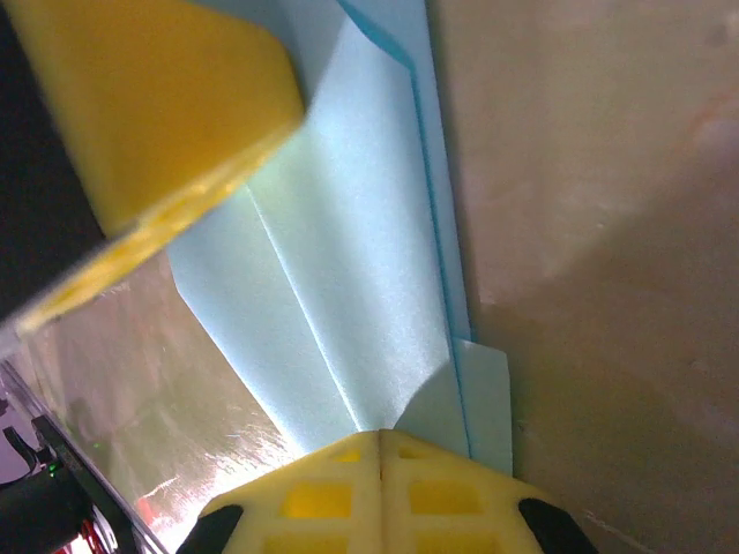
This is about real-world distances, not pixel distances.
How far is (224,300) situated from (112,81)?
0.07 meters

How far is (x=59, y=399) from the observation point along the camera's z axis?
342 mm

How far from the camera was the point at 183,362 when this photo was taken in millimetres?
156

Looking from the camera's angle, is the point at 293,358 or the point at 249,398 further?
the point at 249,398

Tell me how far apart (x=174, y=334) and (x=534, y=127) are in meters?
0.14

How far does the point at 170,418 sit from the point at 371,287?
0.14 metres

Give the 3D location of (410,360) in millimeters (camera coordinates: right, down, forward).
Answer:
(7, 15, 83)

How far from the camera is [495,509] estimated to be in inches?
2.44

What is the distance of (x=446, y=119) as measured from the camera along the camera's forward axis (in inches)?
2.55

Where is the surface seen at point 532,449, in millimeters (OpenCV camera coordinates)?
(26, 27, 71)

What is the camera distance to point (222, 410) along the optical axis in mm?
146

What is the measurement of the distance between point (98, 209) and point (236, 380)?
8.5cm

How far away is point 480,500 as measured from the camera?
0.217ft

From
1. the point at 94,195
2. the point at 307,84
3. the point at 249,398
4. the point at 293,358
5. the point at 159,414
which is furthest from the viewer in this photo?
the point at 159,414

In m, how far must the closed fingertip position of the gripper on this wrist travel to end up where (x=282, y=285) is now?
0.04

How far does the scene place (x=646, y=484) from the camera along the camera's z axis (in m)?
0.06

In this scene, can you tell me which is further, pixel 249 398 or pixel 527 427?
pixel 249 398

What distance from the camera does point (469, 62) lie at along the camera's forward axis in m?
0.06

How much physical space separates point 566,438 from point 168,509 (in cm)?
22.8

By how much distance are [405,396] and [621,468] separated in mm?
38

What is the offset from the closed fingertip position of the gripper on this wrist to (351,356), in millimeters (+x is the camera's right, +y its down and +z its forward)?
(-6, -20, 1)

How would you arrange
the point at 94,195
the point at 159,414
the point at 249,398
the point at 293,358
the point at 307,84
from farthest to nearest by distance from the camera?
the point at 159,414
the point at 249,398
the point at 293,358
the point at 307,84
the point at 94,195

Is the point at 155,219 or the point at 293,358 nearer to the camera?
the point at 155,219

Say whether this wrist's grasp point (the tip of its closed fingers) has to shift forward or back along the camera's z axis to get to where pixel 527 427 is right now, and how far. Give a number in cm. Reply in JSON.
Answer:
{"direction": "back", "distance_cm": 2.2}

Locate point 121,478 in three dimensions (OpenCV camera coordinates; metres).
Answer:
(-0.156, 0.125, 0.277)

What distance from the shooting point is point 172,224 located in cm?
8.0

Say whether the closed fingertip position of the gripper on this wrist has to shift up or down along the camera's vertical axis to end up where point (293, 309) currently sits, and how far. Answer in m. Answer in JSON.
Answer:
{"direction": "up", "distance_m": 0.029}
